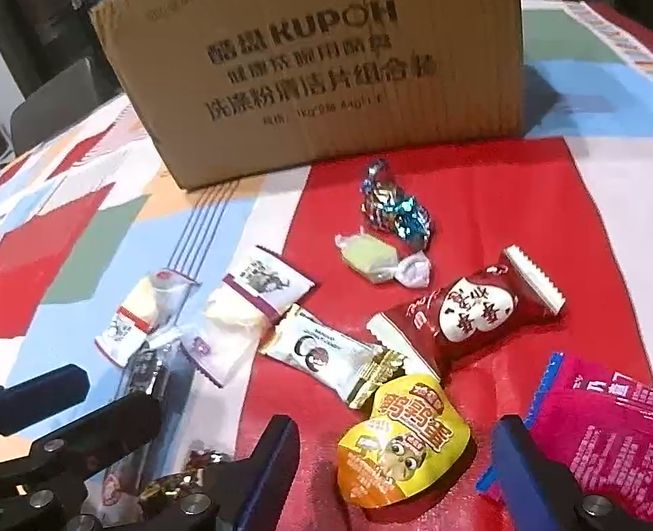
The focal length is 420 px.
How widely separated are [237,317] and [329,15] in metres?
0.153

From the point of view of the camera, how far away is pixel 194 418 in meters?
0.163

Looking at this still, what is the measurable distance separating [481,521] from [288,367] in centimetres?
9.4

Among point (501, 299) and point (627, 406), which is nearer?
point (627, 406)

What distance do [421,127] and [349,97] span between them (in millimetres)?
46

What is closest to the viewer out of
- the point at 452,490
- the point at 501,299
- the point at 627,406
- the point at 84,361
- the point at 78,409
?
the point at 627,406

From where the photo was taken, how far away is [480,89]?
204 millimetres

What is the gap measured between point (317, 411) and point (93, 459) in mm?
83

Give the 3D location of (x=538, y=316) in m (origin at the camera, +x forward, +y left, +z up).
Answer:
(0.138, -0.078, -0.018)

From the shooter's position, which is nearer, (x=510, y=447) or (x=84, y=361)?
(x=510, y=447)

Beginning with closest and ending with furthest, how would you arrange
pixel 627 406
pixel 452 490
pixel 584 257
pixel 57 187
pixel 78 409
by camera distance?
pixel 627 406
pixel 452 490
pixel 584 257
pixel 78 409
pixel 57 187

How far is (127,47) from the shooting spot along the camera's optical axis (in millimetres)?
203

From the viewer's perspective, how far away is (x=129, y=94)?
229 millimetres

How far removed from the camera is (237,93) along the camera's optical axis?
0.226 metres

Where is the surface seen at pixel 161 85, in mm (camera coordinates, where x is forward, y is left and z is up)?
(224, 103, 109)

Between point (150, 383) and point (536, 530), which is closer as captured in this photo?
point (536, 530)

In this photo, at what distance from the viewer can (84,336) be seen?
0.740 feet

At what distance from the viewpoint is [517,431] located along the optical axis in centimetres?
9.3

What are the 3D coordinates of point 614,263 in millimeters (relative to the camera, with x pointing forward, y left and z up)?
(148, -122, 4)

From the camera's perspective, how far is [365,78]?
0.211 metres

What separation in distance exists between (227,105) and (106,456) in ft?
0.644

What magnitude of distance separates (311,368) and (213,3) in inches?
7.39

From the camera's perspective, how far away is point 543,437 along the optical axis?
10.1 cm
